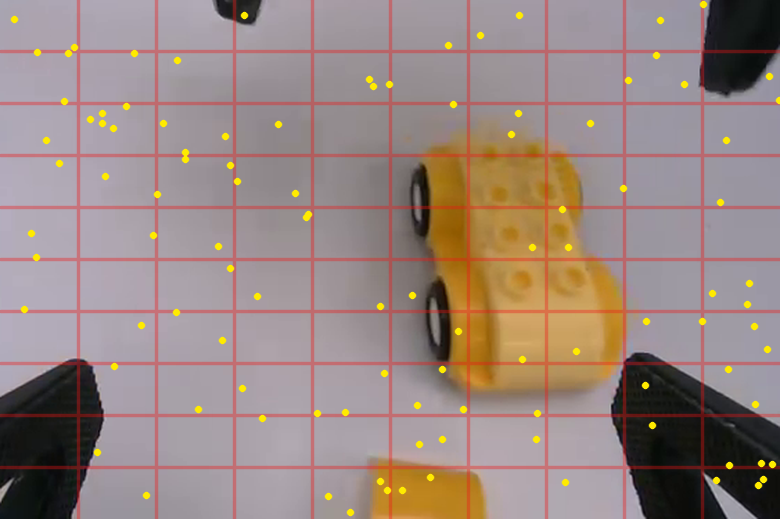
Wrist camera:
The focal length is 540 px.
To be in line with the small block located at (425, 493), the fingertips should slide 2 cm to the right.
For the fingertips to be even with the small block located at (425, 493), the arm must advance 3 cm.
